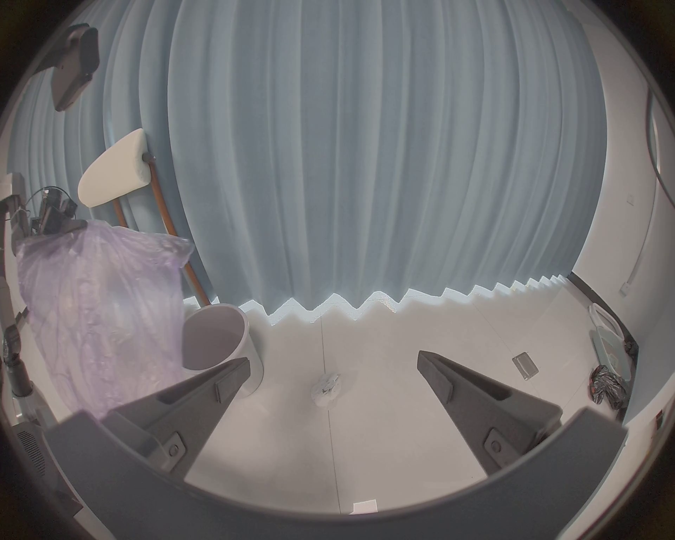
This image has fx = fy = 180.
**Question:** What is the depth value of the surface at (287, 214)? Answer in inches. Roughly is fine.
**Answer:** 22 inches

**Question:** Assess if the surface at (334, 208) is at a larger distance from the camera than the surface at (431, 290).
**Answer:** no

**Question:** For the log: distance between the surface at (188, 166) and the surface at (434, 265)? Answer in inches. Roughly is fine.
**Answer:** 39 inches

